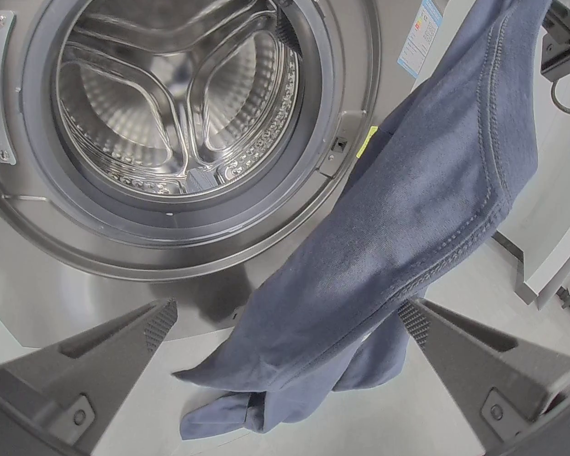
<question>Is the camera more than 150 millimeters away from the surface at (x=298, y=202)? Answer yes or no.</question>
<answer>Yes.</answer>
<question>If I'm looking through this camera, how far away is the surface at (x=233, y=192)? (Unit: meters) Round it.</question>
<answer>It's 0.34 meters away.</answer>
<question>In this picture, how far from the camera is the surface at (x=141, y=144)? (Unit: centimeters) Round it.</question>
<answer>Maybe 42 centimeters.</answer>
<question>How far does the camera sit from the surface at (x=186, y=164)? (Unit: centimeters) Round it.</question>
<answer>About 52 centimeters.</answer>
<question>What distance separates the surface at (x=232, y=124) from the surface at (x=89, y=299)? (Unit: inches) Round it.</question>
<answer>The distance is about 17 inches.</answer>
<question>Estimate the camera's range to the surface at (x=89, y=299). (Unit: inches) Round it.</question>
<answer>The depth is 11 inches.</answer>
